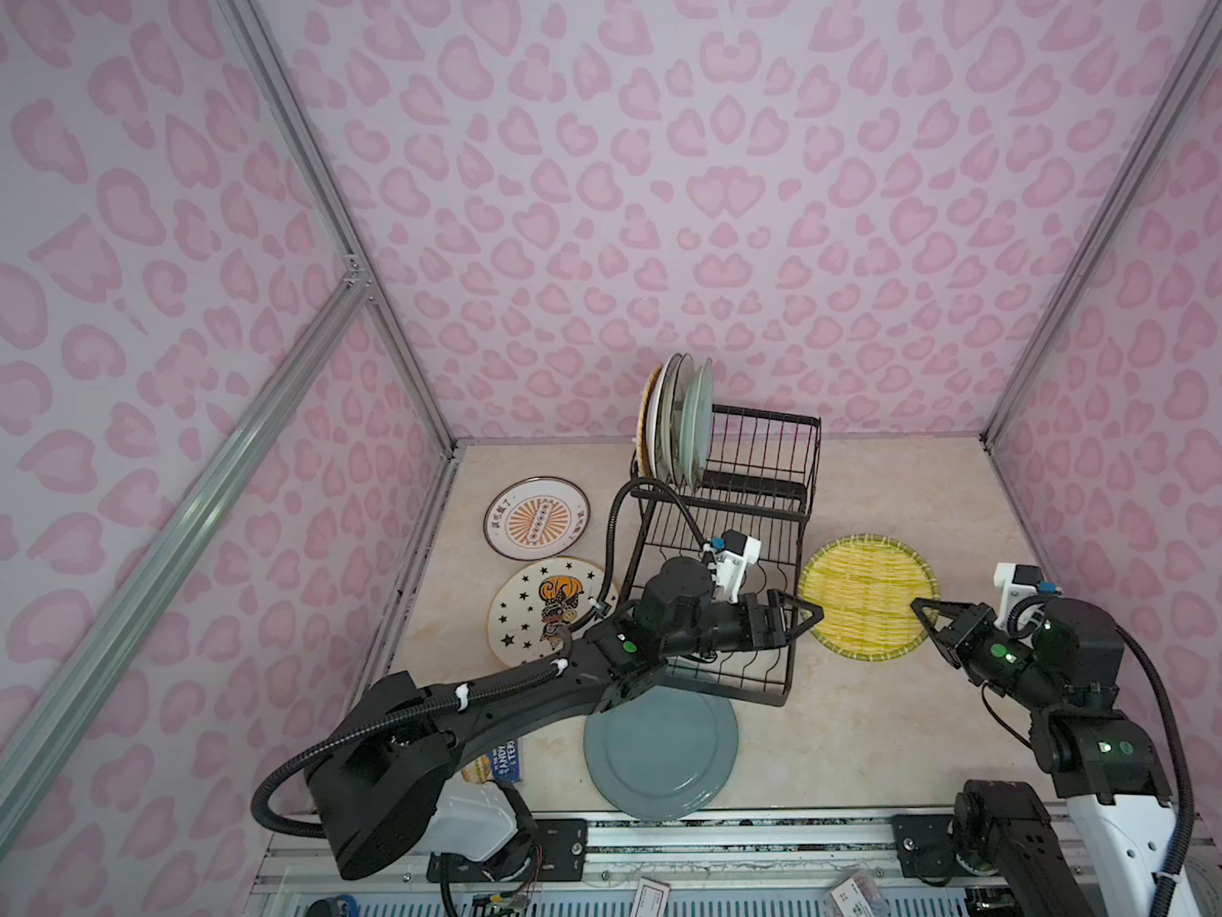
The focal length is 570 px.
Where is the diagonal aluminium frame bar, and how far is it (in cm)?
(350, 293), 89.6 cm
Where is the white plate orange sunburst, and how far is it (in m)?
(529, 517), 1.092 m
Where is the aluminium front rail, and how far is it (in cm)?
(664, 849), 76.4 cm
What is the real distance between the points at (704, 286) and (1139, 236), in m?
0.667
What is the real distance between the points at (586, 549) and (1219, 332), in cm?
99.2
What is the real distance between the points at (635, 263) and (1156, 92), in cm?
77.1
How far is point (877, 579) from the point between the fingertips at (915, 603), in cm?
5.9
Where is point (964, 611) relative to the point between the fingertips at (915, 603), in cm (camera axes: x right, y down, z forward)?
3.2, -0.3, -6.5
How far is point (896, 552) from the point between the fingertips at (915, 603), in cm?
7.4
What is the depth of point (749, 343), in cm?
109.0
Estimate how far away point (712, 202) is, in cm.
89.8
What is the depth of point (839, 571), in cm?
78.7
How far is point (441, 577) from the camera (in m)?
1.029
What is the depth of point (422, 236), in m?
0.924
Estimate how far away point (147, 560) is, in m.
0.578
